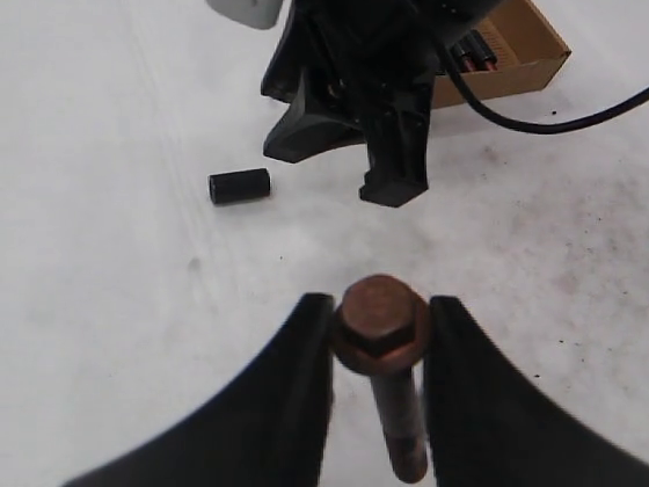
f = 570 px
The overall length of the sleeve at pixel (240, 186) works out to 36 mm.
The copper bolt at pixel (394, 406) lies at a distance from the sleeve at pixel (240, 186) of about 234 mm.
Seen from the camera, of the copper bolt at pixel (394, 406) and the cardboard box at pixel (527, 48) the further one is the cardboard box.
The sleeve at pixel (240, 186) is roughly 18 mm across.
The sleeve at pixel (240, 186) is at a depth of 339 mm.
